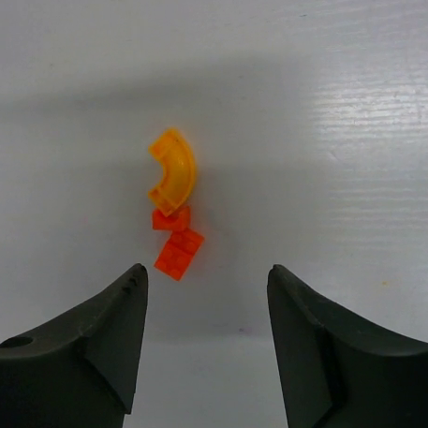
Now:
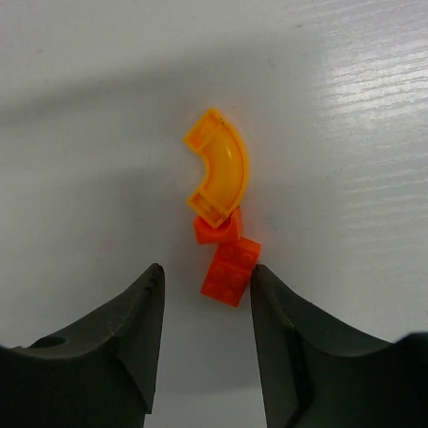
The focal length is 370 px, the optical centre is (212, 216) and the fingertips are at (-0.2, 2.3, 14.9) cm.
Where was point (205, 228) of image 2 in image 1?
[160, 217]
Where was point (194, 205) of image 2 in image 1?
[152, 198]
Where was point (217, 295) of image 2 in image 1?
[166, 270]
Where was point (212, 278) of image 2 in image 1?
[163, 257]
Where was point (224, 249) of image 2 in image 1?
[174, 236]
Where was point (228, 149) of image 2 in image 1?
[180, 160]
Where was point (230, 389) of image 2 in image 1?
[172, 343]
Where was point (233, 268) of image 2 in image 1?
[179, 251]
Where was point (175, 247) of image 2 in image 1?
[135, 230]
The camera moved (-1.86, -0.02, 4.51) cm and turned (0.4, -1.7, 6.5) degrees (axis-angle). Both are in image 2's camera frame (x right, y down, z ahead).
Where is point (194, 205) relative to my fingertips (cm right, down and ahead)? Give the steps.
Match in image 1: (152, 198)
Lens distortion: small
Without the rotation = (152, 198) rotated by (-0.4, 1.7, -6.5) degrees = (162, 207)
Parallax in x = 162 - 194 = -32 px
Pixels from centre = 162 - 212 = -50 px
Depth = (focal length × move right - pixels from centre × move ahead) / parallax = (370 × (-1.86) - (-50) × 4.51) / (-32) = (-688.2 - (-225.5)) / (-32) = -462.7 / (-32) = 14.5 cm
Right of the camera = (x - centre x) × depth / focal length = (194 - 212) × 14.5 / 370 = -0.7 cm
Down from the camera = (y - centre y) × depth / focal length = (205 - 216) × 14.5 / 370 = -0.4 cm
Offset = (right, down, depth) - fingertips = (-0.7, -0.4, 14.5) - (-0.2, 2.3, 14.9) = (-0.5, -2.7, -0.4) cm
Between the fingers? no
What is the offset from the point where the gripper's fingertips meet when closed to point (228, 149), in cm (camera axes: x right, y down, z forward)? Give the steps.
Match in image 1: (180, 160)
Lens distortion: small
Without the rotation = (180, 160) rotated by (-0.4, 1.7, -6.5) degrees = (185, 166)
Parallax in x = 185 - 228 = -43 px
Pixels from centre = 185 - 212 = -27 px
Depth = (focal length × move right - pixels from centre × move ahead) / parallax = (370 × (-1.86) - (-27) × 4.51) / (-43) = (-688.2 - (-121.77)) / (-43) = -566.43 / (-43) = 13.2 cm
Right of the camera = (x - centre x) × depth / focal length = (228 - 212) × 13.2 / 370 = 0.6 cm
Down from the camera = (y - centre y) × depth / focal length = (149 - 216) × 13.2 / 370 = -2.4 cm
Offset = (right, down, depth) - fingertips = (0.6, -2.4, 13.2) - (-0.2, 2.3, 14.9) = (0.8, -4.7, -1.7) cm
Between the fingers? no
